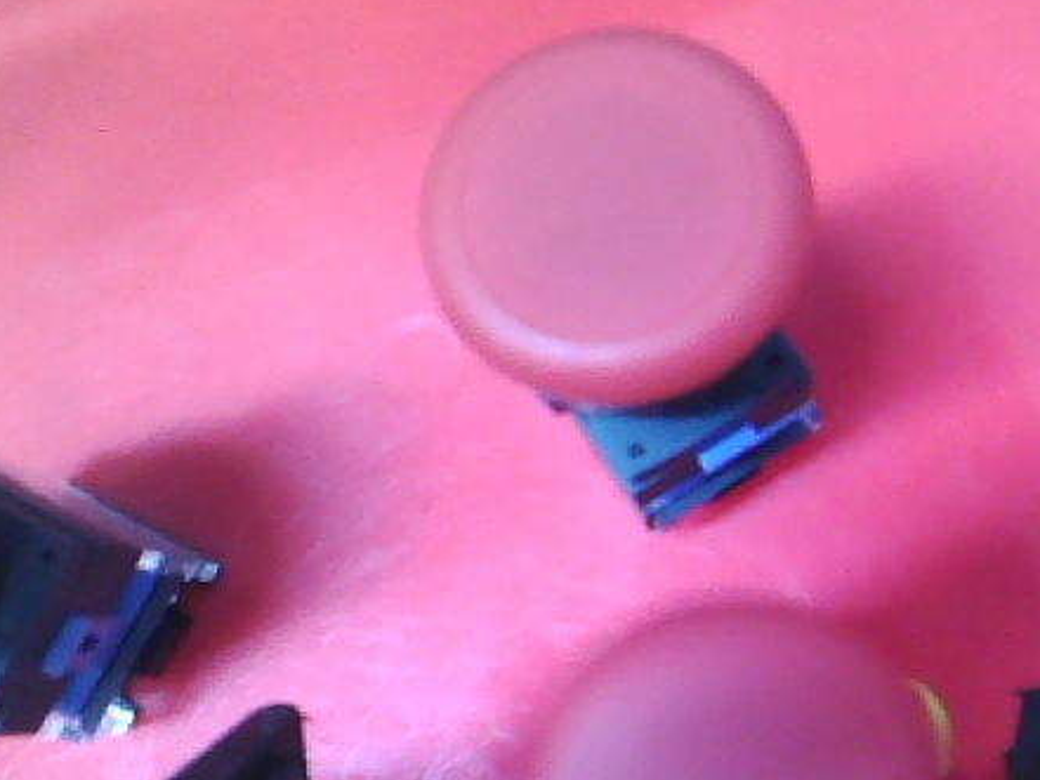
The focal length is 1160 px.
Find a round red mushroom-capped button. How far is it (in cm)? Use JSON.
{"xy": [621, 184], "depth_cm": 11.1}
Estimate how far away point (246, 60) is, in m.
0.20
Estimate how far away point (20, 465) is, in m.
0.19
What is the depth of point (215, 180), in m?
0.20
